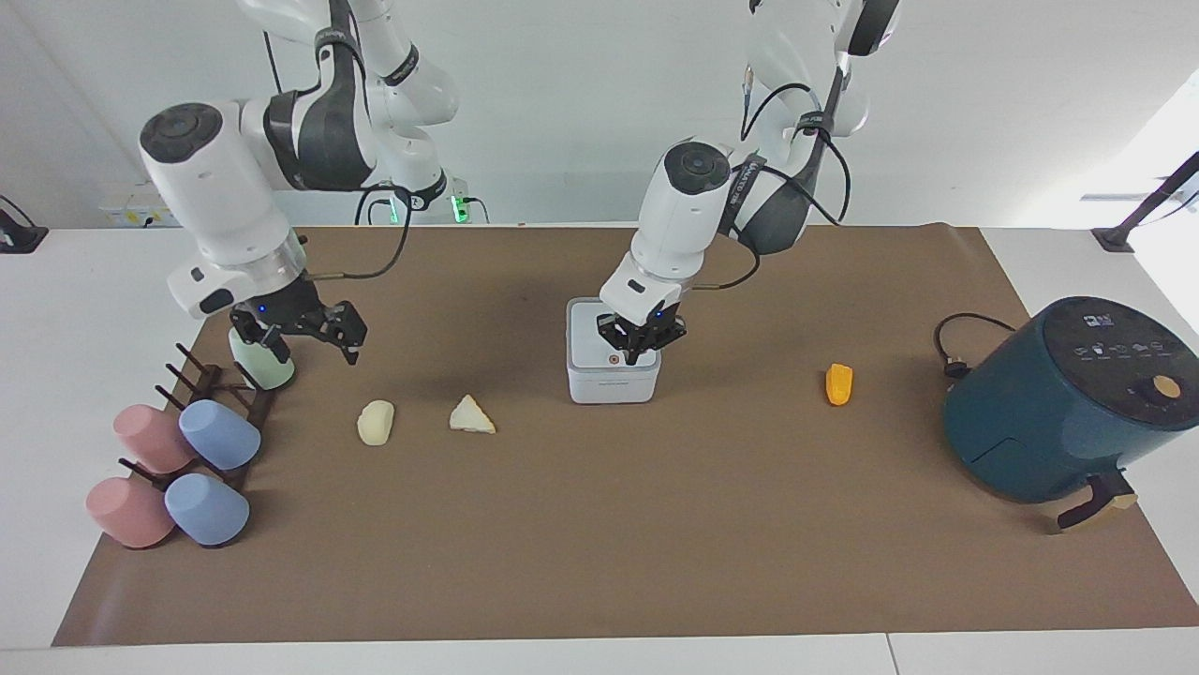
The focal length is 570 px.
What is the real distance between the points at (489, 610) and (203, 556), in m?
0.423
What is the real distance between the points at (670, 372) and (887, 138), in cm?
133.6
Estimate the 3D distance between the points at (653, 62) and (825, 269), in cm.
83.0
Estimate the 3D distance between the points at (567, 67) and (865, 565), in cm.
142.0
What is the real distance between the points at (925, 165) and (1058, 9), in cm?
51.5
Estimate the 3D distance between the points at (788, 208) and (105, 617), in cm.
102.9
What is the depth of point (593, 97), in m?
1.689
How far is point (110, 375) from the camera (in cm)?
100.1
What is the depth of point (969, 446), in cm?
90.8
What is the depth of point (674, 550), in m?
0.850
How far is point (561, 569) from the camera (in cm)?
83.2
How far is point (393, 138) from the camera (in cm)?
117.2
